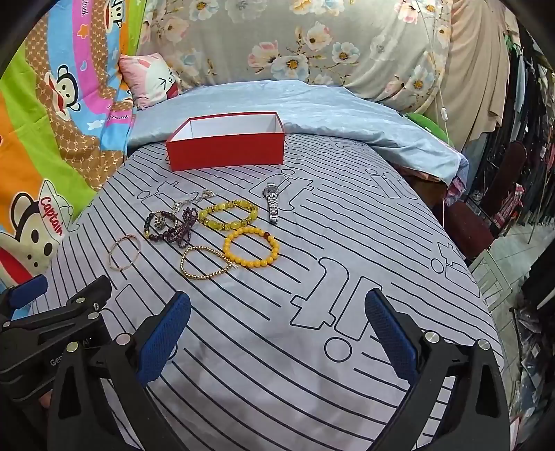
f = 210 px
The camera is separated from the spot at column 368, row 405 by thirteen centimetres.
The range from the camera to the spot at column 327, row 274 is twenty-three centimetres.
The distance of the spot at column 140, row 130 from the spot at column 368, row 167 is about sixty-five centimetres.
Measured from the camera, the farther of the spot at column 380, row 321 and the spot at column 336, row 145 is the spot at column 336, row 145.
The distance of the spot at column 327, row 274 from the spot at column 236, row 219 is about fourteen centimetres.
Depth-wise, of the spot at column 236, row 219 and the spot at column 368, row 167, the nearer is the spot at column 236, row 219.
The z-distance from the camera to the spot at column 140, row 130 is fifty-one centimetres.
